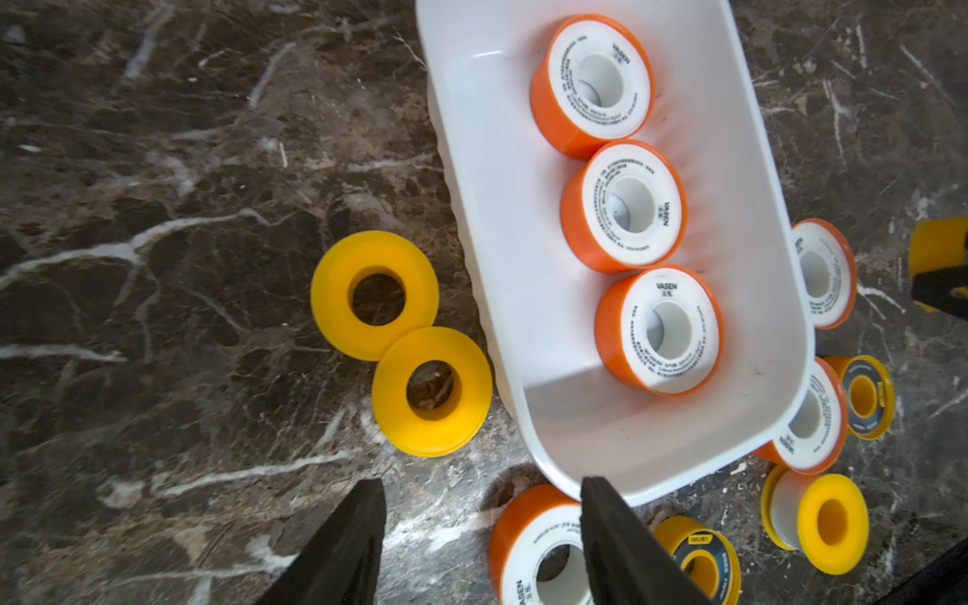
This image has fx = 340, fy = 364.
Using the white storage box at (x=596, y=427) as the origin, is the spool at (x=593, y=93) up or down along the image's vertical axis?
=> up
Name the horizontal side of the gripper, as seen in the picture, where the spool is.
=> right
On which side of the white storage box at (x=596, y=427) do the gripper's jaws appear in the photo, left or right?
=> left
